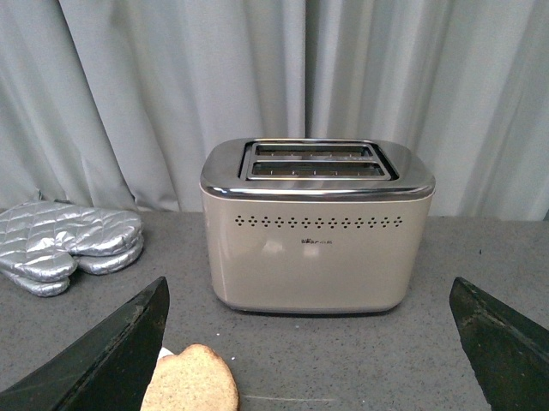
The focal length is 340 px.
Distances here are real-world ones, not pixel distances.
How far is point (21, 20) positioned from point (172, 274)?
40.9 centimetres

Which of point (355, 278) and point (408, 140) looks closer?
point (355, 278)

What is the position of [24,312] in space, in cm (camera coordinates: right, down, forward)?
(-32.2, 13.2, 43.5)

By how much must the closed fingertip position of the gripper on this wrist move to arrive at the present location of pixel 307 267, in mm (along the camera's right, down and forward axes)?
(28, 41, 272)

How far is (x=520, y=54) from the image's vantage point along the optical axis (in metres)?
0.49

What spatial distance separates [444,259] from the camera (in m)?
0.52

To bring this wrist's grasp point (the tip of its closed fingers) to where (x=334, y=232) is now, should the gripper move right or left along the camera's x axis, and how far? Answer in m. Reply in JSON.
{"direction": "right", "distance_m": 0.052}

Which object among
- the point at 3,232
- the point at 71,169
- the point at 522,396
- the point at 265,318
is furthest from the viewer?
the point at 71,169

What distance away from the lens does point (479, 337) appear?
8.6 cm

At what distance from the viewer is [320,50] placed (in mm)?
514

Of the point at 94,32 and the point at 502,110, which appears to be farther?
the point at 502,110

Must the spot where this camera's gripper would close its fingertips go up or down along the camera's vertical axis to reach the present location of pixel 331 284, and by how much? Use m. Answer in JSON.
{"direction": "down", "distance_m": 0.062}

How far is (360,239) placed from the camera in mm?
354

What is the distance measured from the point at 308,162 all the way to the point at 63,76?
400mm

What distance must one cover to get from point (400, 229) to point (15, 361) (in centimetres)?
44.2

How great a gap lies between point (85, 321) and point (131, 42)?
15.72 inches

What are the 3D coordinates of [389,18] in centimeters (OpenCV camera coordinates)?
(16.9, -28.2, 49.8)

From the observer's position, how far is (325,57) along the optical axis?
1.692ft

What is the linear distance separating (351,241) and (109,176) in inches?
17.76

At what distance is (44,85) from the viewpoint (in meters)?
0.53

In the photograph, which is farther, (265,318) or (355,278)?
(265,318)

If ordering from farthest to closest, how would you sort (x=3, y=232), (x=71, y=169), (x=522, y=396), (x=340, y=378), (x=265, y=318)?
(x=71, y=169) > (x=3, y=232) > (x=265, y=318) > (x=340, y=378) > (x=522, y=396)

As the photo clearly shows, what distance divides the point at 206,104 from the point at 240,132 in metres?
0.07

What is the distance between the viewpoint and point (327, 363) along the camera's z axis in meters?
0.37

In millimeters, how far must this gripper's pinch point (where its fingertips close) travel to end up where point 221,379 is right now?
263

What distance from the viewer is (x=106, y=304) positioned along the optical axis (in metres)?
0.45

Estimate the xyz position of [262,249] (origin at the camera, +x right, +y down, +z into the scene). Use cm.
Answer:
(-1.3, 4.2, 36.3)
